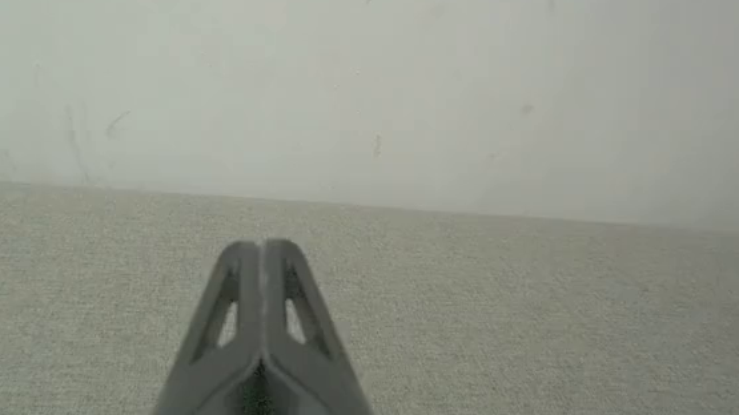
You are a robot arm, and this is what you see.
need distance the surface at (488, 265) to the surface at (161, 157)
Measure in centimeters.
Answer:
About 31.3 centimeters.
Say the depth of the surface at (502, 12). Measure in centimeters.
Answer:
About 55.0 centimeters.
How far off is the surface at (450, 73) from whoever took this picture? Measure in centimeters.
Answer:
About 56.8 centimeters.
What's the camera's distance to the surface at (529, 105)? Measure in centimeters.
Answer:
About 59.6 centimeters.
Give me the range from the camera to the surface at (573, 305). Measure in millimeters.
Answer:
About 375 millimeters.
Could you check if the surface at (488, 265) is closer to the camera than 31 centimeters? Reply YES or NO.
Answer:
NO.
